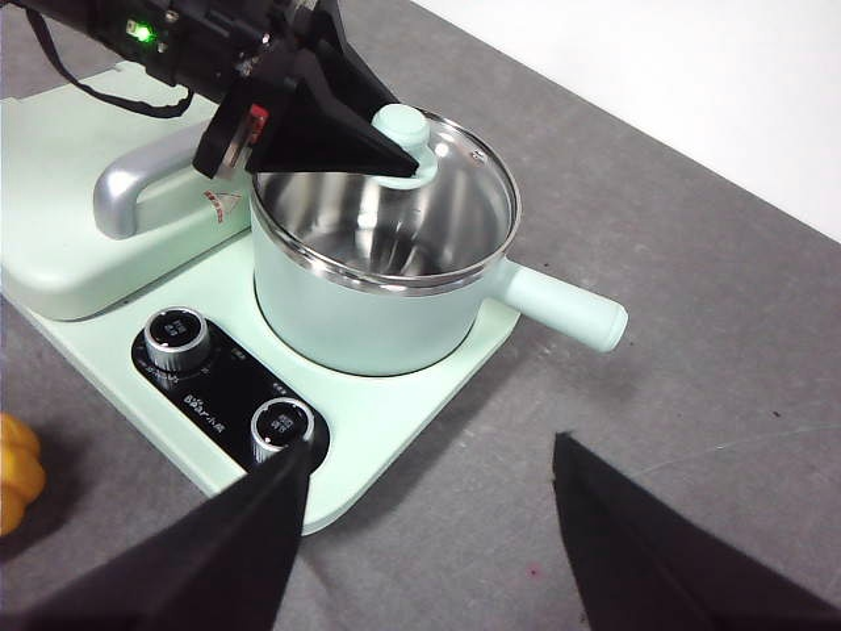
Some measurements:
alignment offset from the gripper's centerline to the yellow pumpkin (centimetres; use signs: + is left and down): (21.3, 11.6)
